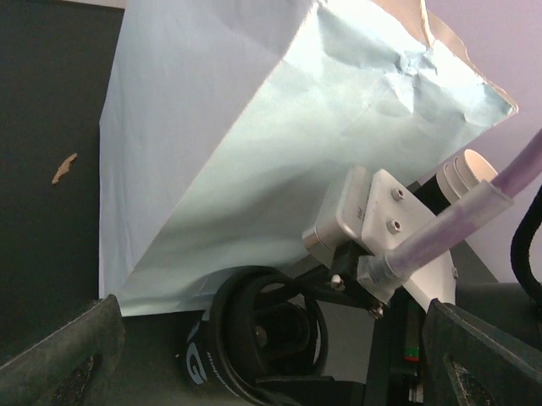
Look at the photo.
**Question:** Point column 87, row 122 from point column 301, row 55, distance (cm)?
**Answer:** about 31.3 cm

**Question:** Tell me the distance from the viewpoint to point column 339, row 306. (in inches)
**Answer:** about 15.2 in

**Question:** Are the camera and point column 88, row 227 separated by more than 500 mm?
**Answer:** no

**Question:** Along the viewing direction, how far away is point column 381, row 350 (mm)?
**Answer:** about 144 mm

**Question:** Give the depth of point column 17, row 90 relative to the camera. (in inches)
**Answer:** about 12.6 in

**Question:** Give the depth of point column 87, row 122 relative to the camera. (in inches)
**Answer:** about 13.5 in

